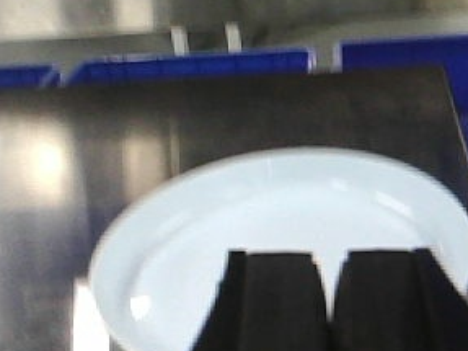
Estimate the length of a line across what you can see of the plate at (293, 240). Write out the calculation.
Physical span ≈ 18.0 cm
Edge pixels: (94, 300), (451, 193)
Span in the image = √((451 - 94)² + (300 - 193)²) = 373 px
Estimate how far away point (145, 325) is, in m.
0.37
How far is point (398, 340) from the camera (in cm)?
9.7
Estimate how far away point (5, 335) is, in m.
0.37
